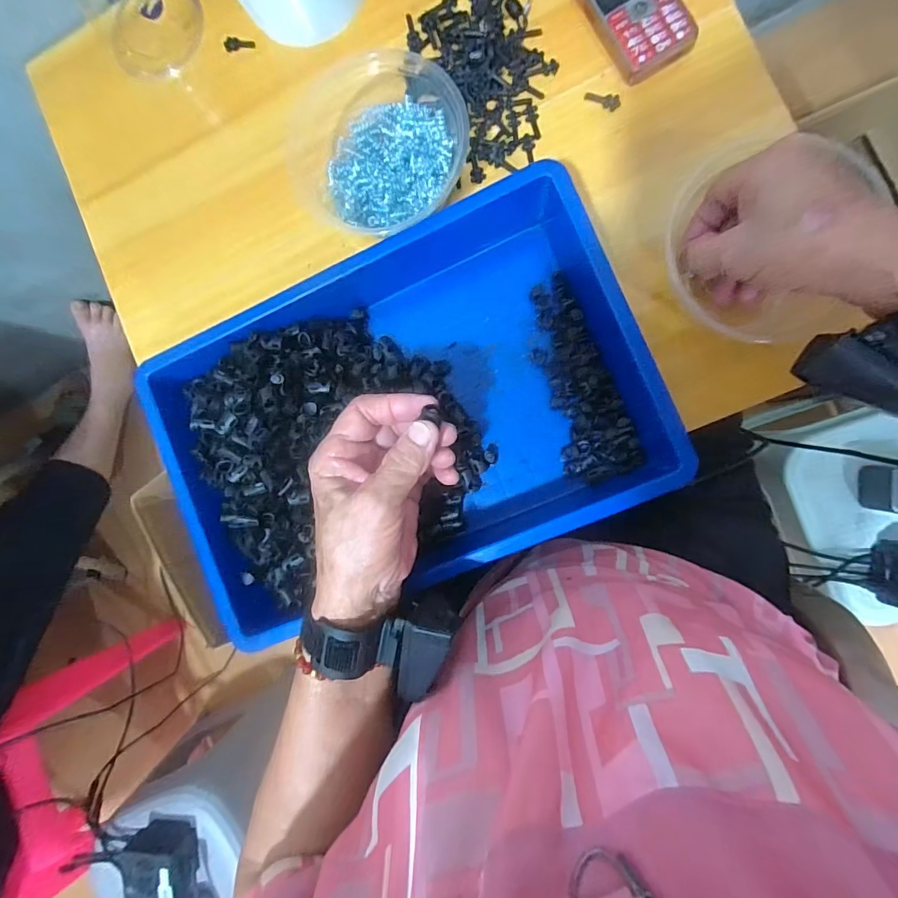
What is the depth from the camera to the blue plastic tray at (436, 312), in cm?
35.1
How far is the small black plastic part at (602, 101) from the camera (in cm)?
36.1
